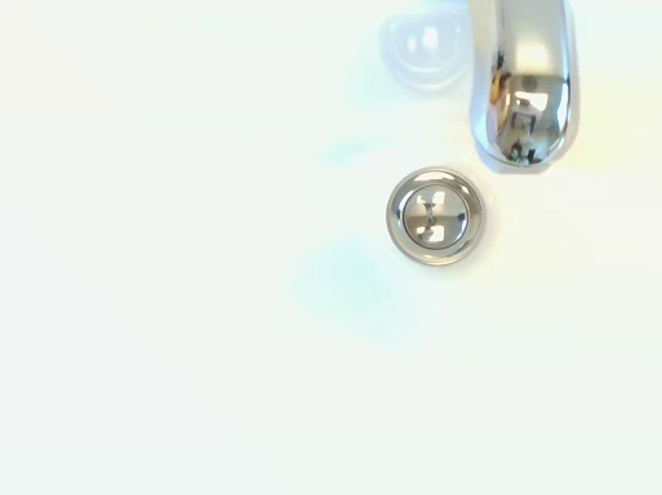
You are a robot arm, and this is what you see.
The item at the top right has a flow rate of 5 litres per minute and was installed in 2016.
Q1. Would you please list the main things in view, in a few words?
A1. Chrome faucet, round metal drain, translucent round shape, white surface

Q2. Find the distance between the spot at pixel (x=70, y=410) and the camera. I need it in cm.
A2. 47.3cm

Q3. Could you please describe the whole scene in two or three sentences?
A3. The photo shows a very bright white surface that looks like a sink basin. A shiny chrome faucet reaches in from the top right, with a round metal drain stopper just below and to its left. A faint, translucent round shape sits beside the faucet, and the rest of the view is mostly empty.

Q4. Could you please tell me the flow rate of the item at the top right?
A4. Its flow rate is 5 litres per minute.

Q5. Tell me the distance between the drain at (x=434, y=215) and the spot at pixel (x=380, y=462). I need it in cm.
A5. 15.2cm

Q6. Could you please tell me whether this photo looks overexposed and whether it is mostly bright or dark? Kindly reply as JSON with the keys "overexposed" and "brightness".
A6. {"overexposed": true, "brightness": "bright"}

